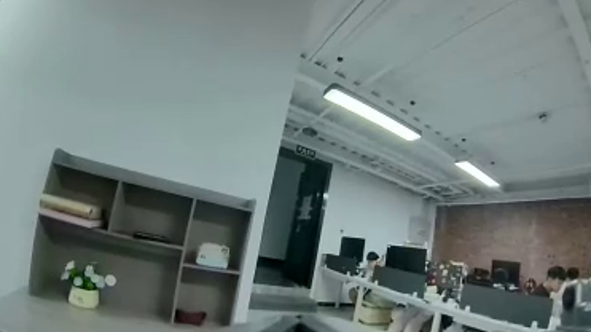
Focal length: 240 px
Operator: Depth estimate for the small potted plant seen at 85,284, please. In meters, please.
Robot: 0.724 metres.
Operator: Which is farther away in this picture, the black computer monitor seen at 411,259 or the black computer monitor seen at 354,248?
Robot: The black computer monitor seen at 354,248.
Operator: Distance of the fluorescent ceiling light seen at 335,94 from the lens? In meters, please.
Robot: 1.972 metres.
